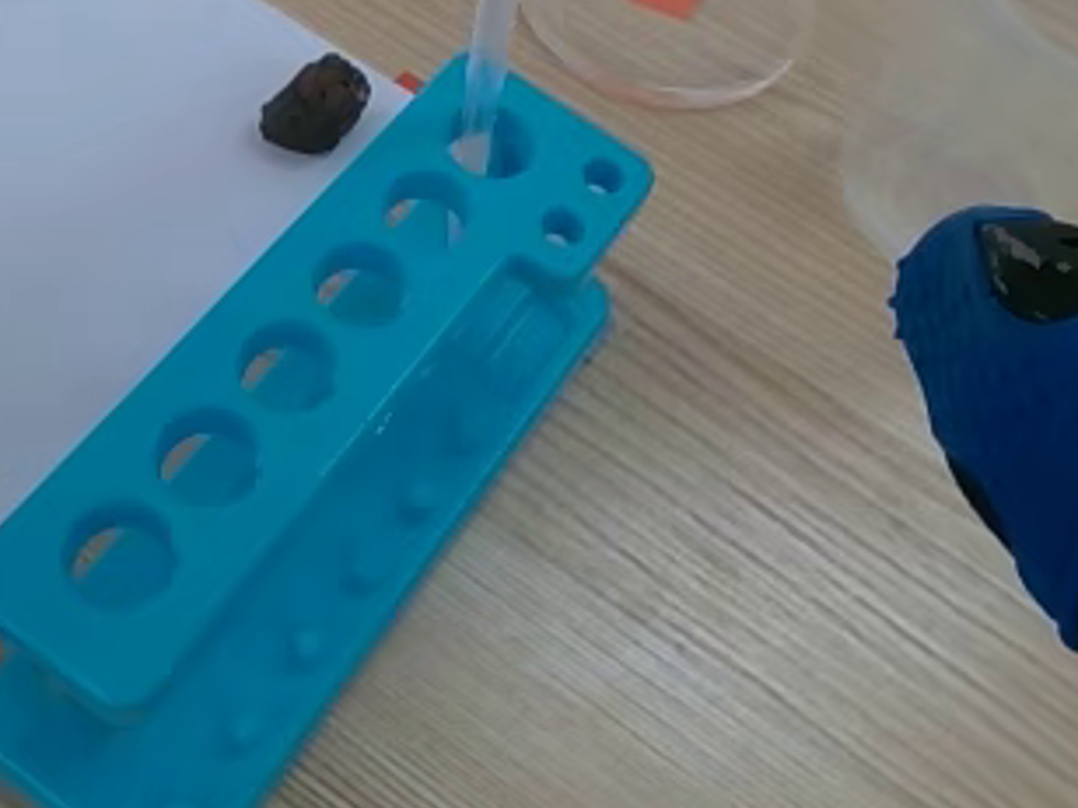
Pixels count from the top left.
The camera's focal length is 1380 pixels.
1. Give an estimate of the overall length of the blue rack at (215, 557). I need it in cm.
16.9 cm.
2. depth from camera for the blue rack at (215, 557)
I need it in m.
0.225 m.
